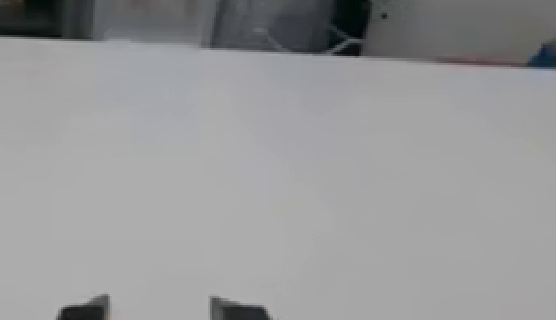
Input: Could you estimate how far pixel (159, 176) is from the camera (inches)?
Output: Approximately 17.7 inches.
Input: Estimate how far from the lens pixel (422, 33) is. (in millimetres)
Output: Approximately 2348 millimetres.
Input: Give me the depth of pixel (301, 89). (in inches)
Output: Approximately 25.0 inches.
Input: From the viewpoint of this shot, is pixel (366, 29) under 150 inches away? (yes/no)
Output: Yes.
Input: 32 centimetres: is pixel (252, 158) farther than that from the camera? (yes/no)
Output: Yes.
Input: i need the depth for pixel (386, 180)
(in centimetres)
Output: Approximately 51.3 centimetres.
